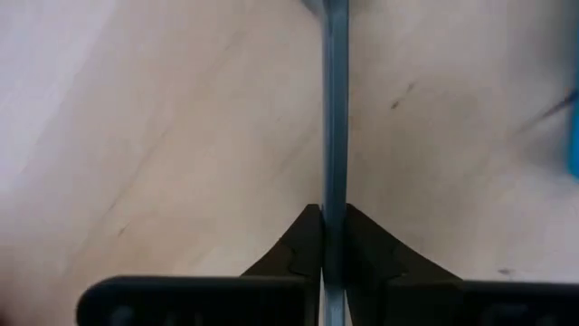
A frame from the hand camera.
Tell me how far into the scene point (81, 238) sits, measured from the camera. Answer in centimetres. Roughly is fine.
14 centimetres

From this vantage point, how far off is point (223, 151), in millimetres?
118 millimetres

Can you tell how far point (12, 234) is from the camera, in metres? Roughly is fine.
0.15 metres

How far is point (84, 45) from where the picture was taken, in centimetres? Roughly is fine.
12 centimetres

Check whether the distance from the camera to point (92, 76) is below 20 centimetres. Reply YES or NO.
YES

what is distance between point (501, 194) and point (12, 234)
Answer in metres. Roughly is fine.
0.22 metres

